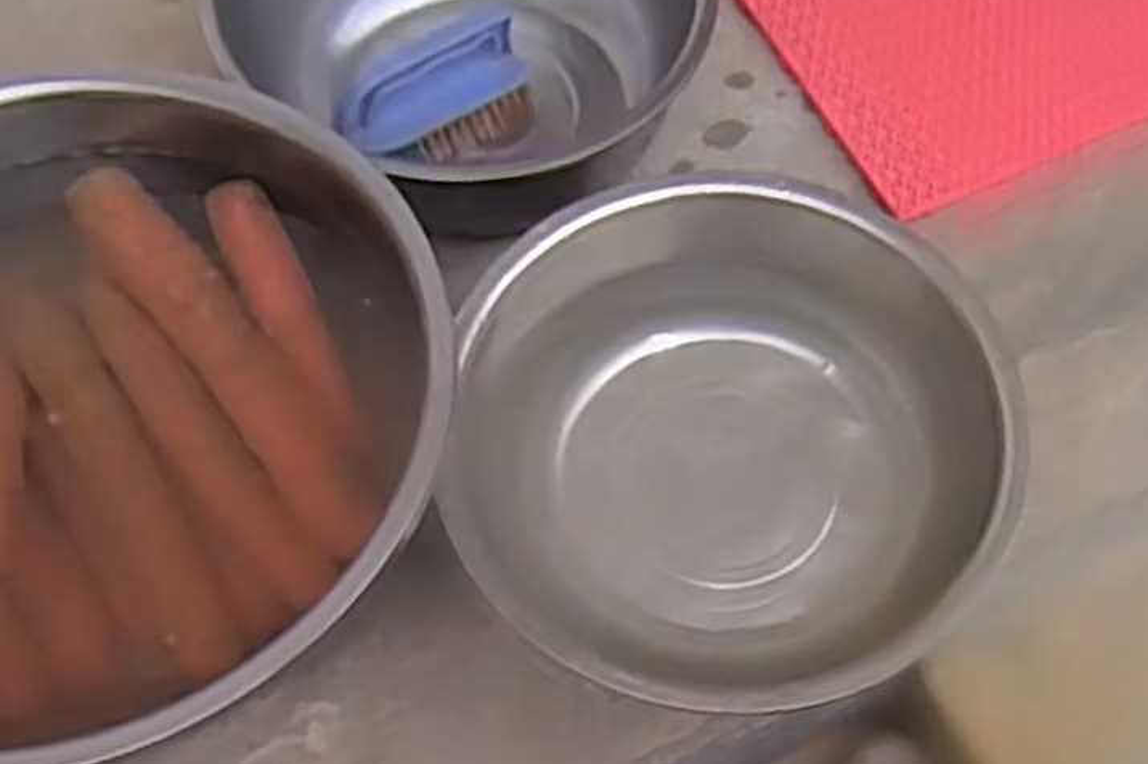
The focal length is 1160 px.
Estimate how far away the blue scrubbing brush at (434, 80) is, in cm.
75.5
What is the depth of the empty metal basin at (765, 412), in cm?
64.3
